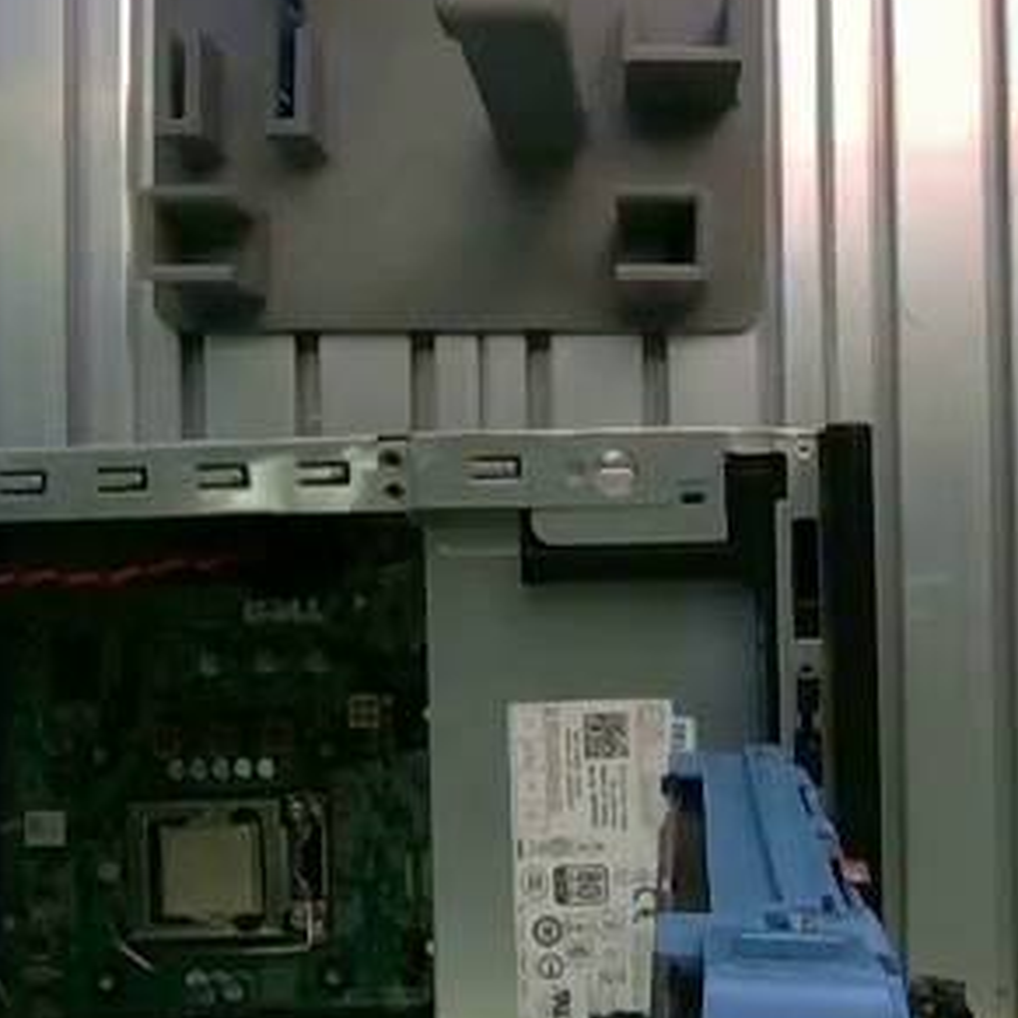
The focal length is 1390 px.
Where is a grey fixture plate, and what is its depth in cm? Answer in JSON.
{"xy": [362, 204], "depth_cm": 46.7}
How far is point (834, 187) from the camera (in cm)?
47.7
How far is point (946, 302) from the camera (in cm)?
47.7
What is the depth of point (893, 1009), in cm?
12.8
